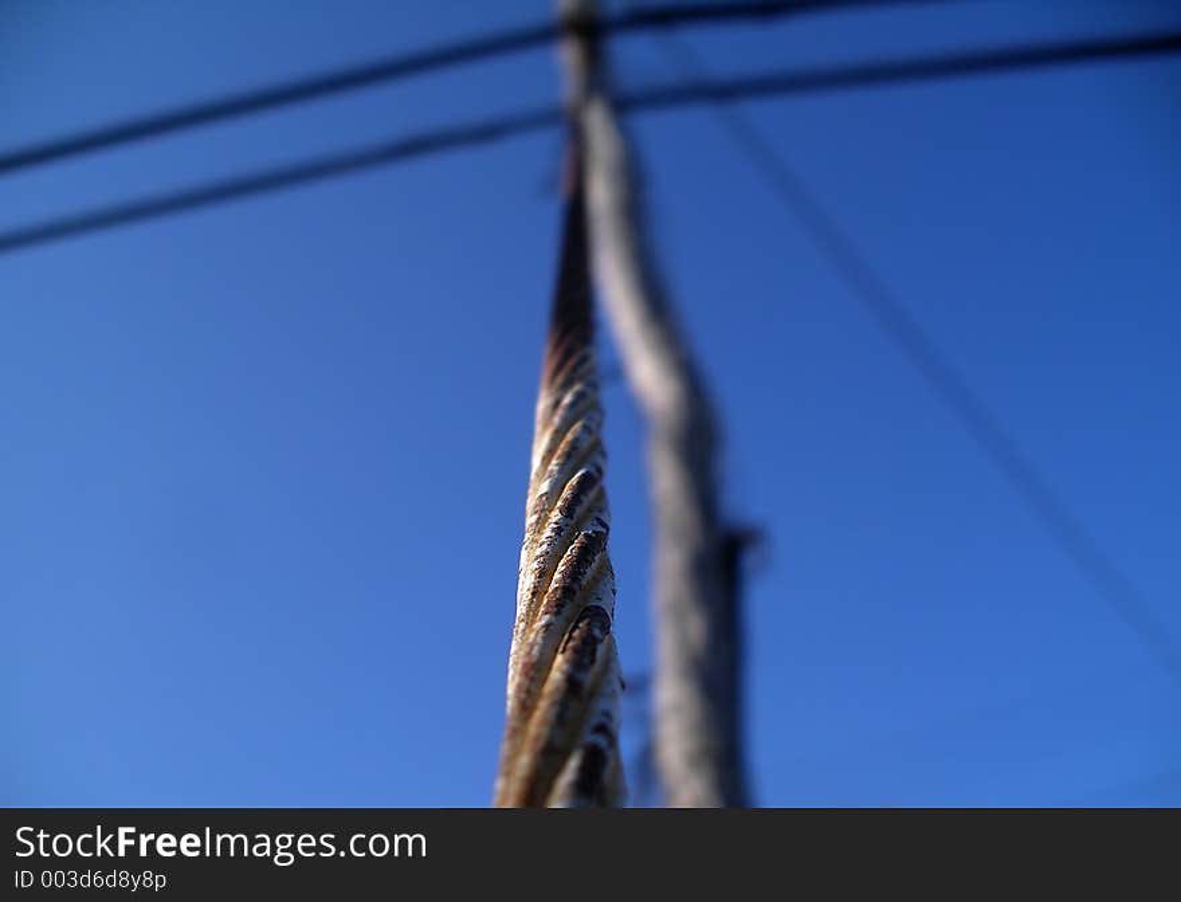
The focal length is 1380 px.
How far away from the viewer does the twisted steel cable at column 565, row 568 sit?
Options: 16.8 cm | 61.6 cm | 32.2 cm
16.8 cm
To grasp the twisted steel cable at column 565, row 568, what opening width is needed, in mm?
11 mm.
